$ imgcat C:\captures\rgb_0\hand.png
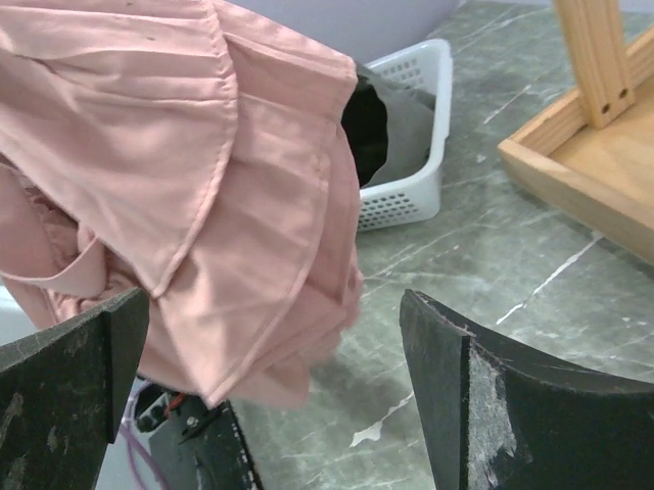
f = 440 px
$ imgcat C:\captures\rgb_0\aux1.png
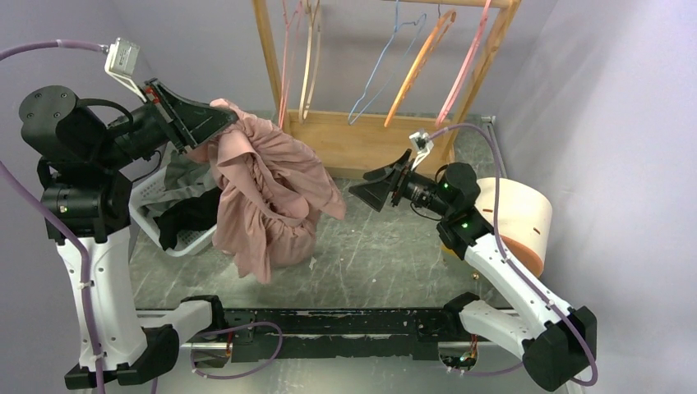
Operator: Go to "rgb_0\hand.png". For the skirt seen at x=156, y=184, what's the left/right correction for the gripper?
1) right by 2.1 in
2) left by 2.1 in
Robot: 2)
